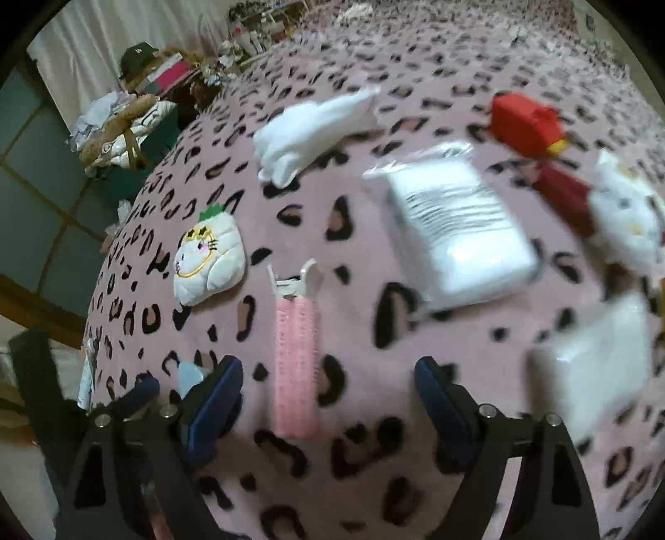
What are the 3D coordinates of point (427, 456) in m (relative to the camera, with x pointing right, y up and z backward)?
(0.055, -0.094, -0.110)

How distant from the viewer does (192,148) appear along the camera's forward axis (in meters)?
0.314

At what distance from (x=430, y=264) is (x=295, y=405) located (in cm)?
10.4

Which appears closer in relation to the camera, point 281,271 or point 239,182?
point 281,271

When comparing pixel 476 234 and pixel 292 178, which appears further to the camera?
pixel 292 178

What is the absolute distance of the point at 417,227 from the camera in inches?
4.97

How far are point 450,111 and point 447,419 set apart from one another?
0.832ft

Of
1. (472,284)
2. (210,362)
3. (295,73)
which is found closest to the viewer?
(472,284)

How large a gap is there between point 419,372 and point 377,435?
0.158 ft

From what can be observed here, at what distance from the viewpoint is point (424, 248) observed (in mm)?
123

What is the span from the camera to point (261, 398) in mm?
154

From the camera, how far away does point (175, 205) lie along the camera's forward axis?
0.883 ft

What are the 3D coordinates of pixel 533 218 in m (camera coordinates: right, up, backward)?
(0.136, 0.045, -0.123)

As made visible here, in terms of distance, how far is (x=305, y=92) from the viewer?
269mm

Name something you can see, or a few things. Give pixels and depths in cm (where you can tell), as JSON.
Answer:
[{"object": "white packet", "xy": [461, 232], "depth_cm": 11.2}, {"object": "pink hair-roller clip", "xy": [295, 366], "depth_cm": 13.7}, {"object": "red box", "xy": [525, 124]}, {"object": "white cat plush", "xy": [624, 224]}]

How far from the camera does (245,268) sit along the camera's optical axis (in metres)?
0.191

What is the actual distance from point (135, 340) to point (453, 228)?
0.309 meters

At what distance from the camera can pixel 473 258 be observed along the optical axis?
10.7 cm
